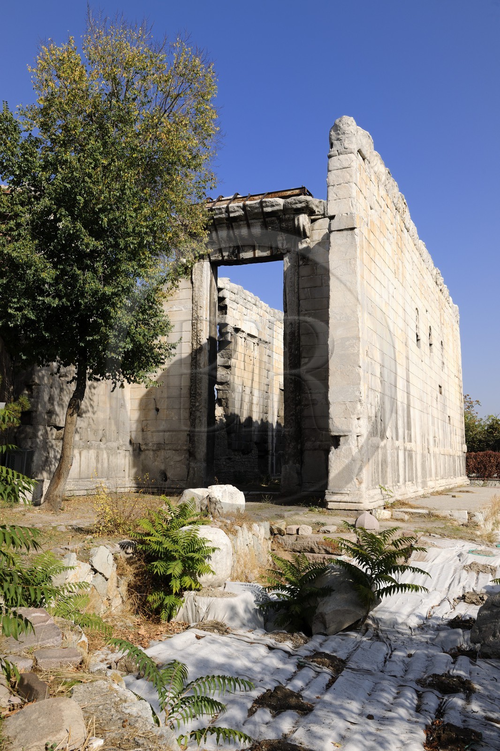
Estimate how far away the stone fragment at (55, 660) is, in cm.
600.0
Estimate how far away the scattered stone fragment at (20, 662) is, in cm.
622.7
